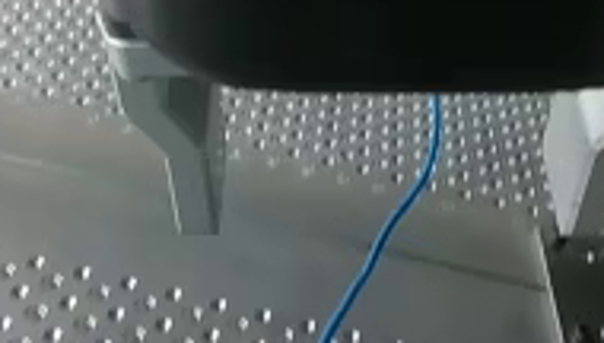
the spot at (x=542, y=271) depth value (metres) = 0.495
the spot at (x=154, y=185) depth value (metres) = 0.481
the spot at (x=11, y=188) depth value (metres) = 0.453
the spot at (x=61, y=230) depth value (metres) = 0.436
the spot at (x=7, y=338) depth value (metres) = 0.375
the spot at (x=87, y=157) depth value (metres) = 0.489
